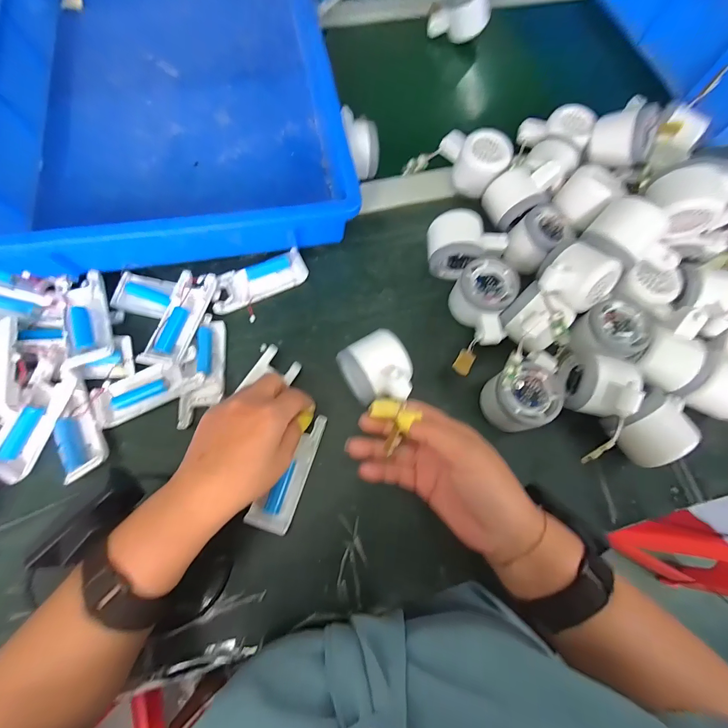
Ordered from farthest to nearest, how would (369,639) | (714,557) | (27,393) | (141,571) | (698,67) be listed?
(714,557)
(698,67)
(27,393)
(369,639)
(141,571)

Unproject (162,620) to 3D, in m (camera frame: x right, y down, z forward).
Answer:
(-0.169, 0.215, 0.297)

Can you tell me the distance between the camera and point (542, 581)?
242mm

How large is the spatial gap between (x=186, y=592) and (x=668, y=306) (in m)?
0.539

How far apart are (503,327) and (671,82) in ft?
1.579

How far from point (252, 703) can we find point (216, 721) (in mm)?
21

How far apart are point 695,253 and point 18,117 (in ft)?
2.485

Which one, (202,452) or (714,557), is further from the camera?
(714,557)

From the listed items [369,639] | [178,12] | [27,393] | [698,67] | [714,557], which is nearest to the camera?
[369,639]

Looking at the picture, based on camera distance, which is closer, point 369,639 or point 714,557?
point 369,639

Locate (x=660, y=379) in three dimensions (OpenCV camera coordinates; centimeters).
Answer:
(29.4, 1.4, 34.3)

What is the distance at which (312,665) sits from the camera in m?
0.243

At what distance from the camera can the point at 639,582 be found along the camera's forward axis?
3.204 ft

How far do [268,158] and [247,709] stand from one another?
517 mm

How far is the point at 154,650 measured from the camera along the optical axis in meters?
0.288

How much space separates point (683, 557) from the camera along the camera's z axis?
0.974 meters

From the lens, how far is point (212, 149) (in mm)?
425

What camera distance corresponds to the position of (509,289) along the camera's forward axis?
0.346 meters

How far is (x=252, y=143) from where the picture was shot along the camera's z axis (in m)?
0.434

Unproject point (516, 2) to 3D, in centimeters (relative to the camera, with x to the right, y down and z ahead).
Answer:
(28.5, -67.7, 62.9)

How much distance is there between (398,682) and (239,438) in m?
0.189

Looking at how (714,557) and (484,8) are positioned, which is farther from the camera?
(714,557)

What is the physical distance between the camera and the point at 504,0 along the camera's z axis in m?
0.633
